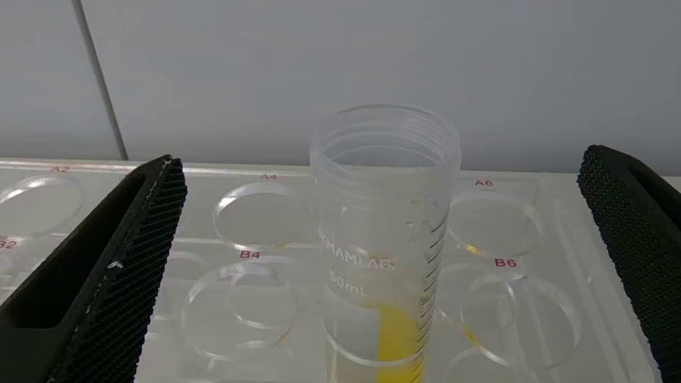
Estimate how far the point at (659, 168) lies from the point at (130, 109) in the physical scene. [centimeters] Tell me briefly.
distance from the point at (130, 109) to the point at (659, 168) is roughly 31.5 centimeters
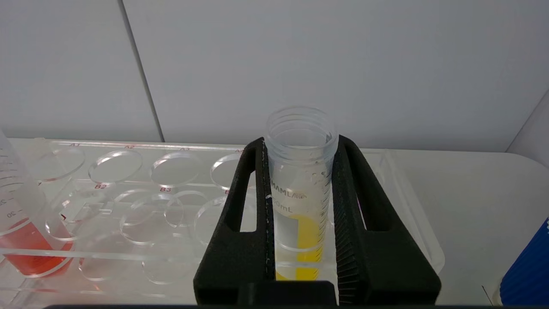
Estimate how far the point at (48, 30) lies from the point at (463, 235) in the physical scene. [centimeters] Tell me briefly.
distance from the point at (463, 235) to the point at (48, 30) is roughly 39.0 centimeters
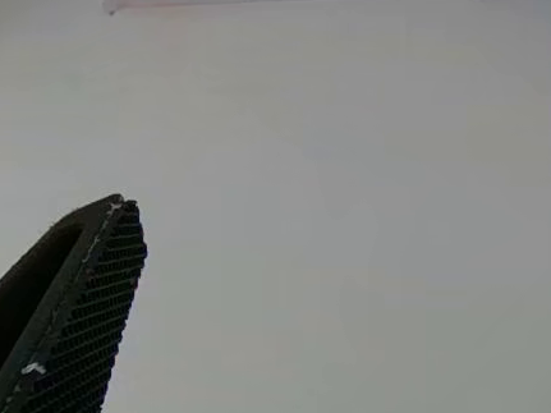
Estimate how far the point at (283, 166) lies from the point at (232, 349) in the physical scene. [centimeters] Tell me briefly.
distance from the point at (232, 349) to the point at (283, 166) is roughly 11.4 centimeters
